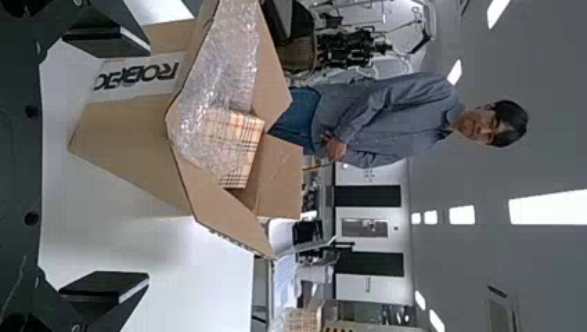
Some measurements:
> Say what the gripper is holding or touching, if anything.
The gripper isn't holding or touching anything.
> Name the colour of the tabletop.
White.
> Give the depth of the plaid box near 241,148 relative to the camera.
approximately 1.2 ft
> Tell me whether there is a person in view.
Yes, there is.
